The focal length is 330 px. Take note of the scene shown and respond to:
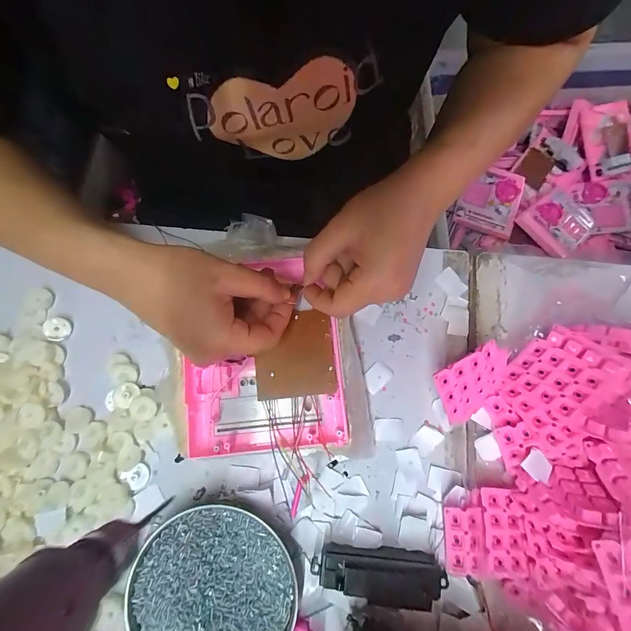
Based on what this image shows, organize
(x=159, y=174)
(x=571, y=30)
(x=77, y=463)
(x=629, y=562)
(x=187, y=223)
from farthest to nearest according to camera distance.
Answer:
(x=187, y=223), (x=159, y=174), (x=77, y=463), (x=571, y=30), (x=629, y=562)

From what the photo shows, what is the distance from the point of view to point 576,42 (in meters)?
0.27

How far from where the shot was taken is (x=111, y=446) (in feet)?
0.99

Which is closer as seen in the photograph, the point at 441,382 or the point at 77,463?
the point at 441,382

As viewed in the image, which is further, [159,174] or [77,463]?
[159,174]

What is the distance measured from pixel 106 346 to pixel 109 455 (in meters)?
0.10

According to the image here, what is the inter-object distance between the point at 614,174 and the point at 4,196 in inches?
42.48

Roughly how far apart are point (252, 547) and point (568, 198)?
929 millimetres

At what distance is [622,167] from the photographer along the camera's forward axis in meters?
0.77

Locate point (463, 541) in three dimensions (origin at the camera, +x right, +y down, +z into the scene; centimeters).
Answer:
(12.1, 18.5, 27.1)

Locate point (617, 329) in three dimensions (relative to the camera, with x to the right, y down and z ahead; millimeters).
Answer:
(229, 11, 251)

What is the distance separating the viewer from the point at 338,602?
289 millimetres

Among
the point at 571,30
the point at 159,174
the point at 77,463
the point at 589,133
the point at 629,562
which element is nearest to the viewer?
the point at 629,562

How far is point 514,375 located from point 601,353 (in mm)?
62

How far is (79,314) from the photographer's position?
0.33m

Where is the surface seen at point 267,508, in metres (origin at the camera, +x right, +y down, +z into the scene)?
(-0.043, 0.174, 0.298)

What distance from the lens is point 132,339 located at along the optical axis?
33.3 cm

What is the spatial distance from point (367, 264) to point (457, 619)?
30.5 cm

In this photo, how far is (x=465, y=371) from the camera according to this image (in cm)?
25.5

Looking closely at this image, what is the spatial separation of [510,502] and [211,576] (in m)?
0.25

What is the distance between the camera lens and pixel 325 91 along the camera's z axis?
0.22m

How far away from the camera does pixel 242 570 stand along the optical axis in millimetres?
282

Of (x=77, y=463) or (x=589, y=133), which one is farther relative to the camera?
(x=589, y=133)
